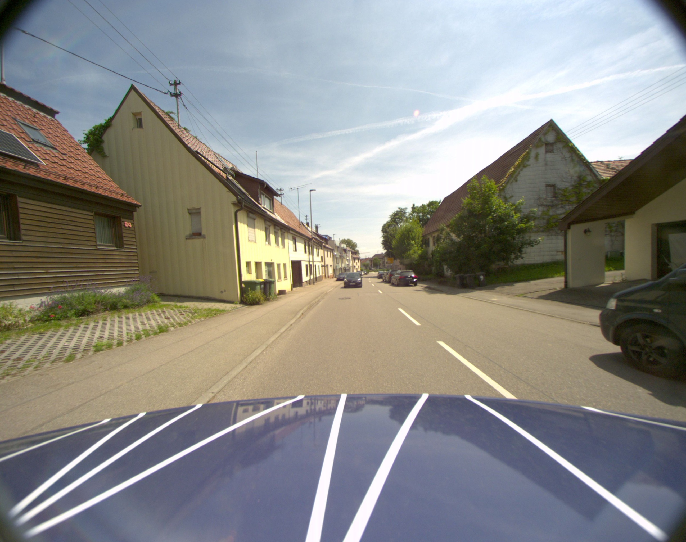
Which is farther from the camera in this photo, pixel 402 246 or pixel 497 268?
pixel 402 246

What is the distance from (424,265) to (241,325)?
96.5 feet

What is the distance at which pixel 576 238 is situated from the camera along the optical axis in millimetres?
10406

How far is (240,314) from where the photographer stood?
28.3 ft

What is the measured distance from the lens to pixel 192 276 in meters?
10.2

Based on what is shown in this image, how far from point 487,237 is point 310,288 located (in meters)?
14.4

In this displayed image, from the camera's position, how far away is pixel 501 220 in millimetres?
16298

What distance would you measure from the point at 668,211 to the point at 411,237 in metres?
21.5

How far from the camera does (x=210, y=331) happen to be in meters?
6.31

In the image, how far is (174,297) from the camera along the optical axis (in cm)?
1030

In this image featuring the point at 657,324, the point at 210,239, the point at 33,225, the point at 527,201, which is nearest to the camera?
the point at 657,324

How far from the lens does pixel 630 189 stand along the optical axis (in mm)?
8706

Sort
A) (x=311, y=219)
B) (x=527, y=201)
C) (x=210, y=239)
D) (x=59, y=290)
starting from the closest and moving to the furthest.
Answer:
(x=59, y=290)
(x=210, y=239)
(x=527, y=201)
(x=311, y=219)

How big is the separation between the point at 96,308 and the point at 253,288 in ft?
15.6

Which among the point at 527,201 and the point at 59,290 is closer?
the point at 59,290

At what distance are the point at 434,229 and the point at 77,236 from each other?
27916 mm

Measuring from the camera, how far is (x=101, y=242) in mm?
7867

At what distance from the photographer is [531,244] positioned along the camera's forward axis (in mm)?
15196

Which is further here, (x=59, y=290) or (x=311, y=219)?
(x=311, y=219)

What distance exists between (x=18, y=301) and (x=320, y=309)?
826 cm

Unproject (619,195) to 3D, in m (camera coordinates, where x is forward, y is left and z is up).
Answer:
(8.90, -10.18, 2.87)

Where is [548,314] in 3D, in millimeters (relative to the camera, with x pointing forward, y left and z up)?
(7909, -6692, -1326)

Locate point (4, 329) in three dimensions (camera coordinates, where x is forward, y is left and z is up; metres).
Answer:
(5.06, 7.13, -1.17)
